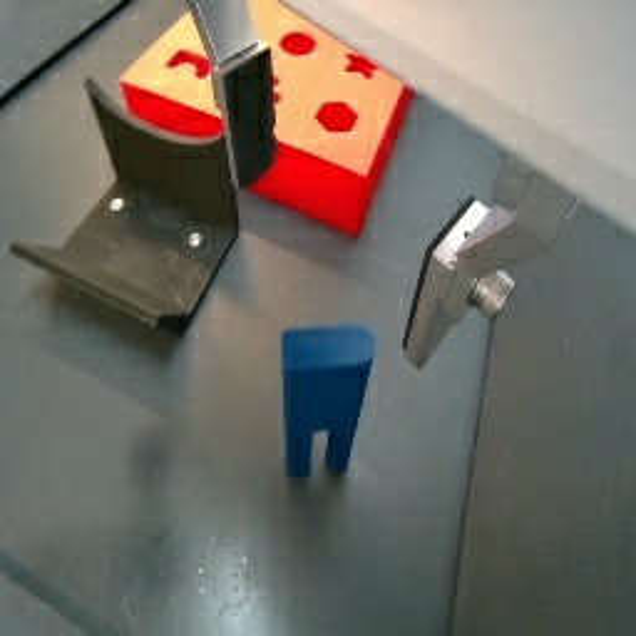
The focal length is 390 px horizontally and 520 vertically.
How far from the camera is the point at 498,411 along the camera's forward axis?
24.3 centimetres

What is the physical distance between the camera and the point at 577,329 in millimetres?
233

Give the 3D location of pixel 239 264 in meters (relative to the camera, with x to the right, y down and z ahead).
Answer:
(-0.057, -0.032, 0.311)

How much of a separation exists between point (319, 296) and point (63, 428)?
18.5cm

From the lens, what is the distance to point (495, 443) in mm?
233

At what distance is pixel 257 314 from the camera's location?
291mm

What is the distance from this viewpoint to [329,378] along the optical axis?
164 millimetres

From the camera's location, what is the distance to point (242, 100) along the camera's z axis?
0.148m

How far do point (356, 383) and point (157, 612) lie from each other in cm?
14.3

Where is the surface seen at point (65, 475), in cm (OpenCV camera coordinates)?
(-14.8, 7.2, 23.3)

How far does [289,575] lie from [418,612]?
7.2cm

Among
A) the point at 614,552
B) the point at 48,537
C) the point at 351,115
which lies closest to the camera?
the point at 614,552

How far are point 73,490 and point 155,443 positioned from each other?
0.049 metres

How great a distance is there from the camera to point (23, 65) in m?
0.409

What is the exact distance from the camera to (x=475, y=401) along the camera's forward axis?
266 mm

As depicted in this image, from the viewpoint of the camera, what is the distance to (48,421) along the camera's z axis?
0.247 m

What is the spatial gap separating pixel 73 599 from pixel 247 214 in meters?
0.234

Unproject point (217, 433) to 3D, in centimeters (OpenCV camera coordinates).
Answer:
(-6.0, 5.6, 24.8)

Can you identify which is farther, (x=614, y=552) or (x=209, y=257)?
(x=209, y=257)

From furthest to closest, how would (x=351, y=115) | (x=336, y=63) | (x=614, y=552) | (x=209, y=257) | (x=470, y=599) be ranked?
(x=336, y=63) > (x=351, y=115) > (x=209, y=257) > (x=470, y=599) > (x=614, y=552)

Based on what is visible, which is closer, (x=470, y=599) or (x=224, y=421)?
(x=470, y=599)

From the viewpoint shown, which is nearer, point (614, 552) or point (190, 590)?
point (614, 552)
